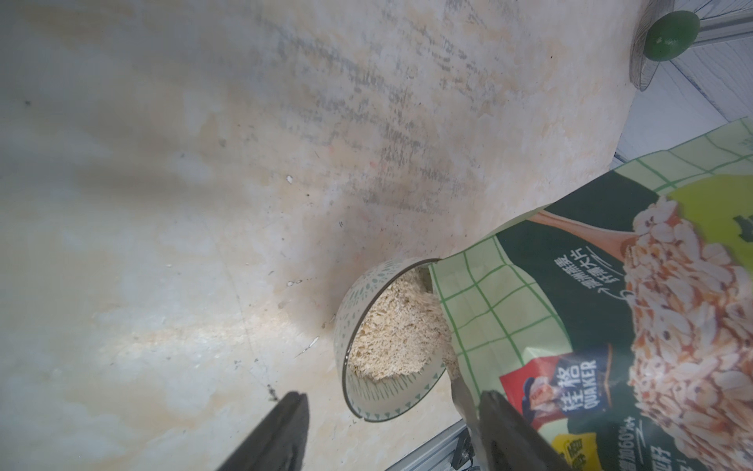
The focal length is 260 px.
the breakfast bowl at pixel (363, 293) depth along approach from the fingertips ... 7.2 centimeters
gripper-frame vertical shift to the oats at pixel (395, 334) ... down 5.2 centimeters
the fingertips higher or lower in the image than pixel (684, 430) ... higher
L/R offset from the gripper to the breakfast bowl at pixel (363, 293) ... left 1.3 centimeters
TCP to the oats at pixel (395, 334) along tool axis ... 8.5 centimeters
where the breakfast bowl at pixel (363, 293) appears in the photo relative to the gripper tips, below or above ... above
